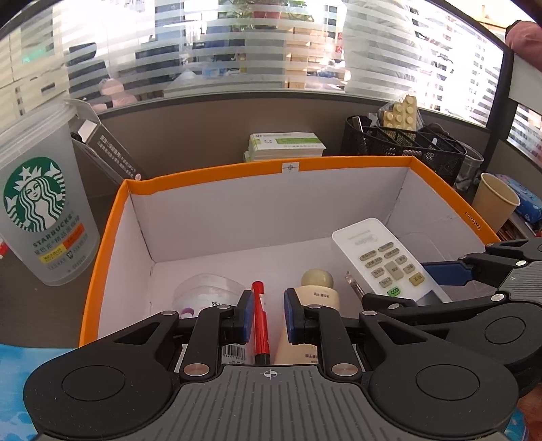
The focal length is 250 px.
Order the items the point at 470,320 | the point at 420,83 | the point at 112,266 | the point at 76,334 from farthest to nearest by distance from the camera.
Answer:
the point at 420,83 → the point at 76,334 → the point at 112,266 → the point at 470,320

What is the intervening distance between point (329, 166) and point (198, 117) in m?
0.20

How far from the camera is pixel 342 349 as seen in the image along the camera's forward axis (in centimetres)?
6.9

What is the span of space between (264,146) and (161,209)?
165 millimetres

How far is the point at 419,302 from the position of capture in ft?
0.53

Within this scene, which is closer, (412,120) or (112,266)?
(112,266)

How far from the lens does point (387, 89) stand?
1.059ft

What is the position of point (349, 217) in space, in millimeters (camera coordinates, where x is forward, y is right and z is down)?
(275, 86, -18)

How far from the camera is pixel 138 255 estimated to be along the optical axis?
0.670ft

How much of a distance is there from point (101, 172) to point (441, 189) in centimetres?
44.7

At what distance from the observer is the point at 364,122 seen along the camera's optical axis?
32.0 centimetres

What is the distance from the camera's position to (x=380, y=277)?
0.18 meters

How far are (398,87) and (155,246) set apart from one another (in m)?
0.41

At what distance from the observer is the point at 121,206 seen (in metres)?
0.17

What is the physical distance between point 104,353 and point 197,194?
0.16 metres

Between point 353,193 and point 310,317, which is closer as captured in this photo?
point 310,317

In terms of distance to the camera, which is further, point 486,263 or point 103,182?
point 103,182

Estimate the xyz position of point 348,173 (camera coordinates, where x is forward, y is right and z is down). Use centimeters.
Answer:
(23.1, 7.4, -5.8)

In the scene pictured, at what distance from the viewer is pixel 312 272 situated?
0.21 metres

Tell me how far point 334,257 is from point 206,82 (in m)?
0.27

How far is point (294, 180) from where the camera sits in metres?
0.22

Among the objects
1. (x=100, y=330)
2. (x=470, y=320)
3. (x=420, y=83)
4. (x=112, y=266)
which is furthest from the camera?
(x=420, y=83)

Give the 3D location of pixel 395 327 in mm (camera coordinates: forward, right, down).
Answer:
(80, 45, 34)
